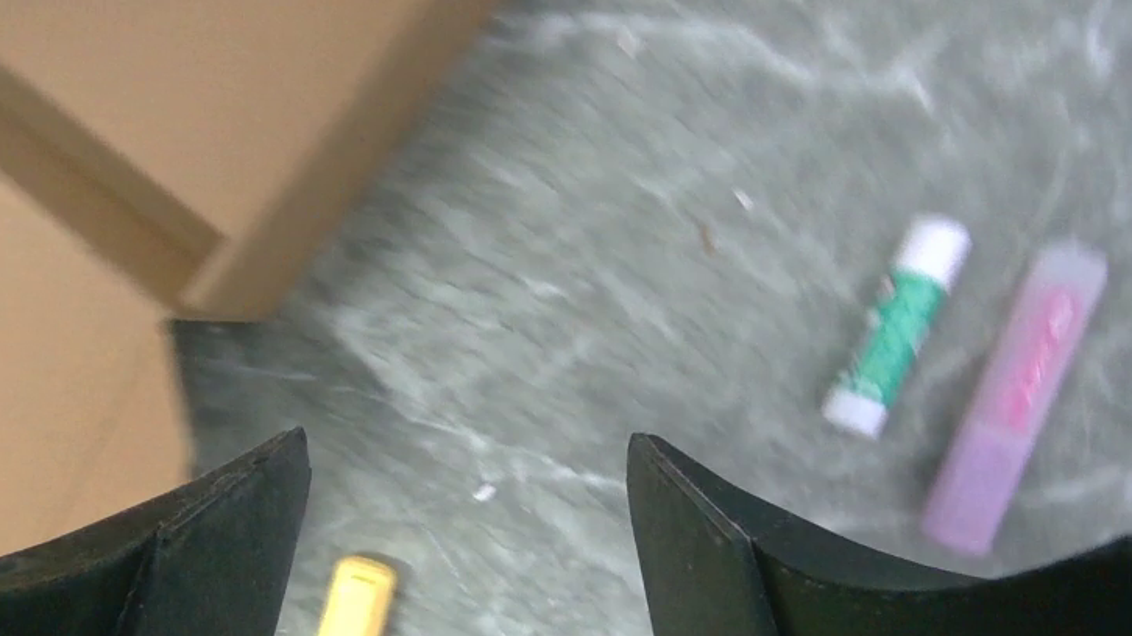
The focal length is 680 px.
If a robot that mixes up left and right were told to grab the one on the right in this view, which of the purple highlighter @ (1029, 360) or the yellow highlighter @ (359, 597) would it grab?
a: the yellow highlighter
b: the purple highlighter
a: the yellow highlighter
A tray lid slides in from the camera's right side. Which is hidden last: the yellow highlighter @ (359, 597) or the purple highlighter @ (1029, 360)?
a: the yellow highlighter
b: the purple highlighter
a: the yellow highlighter
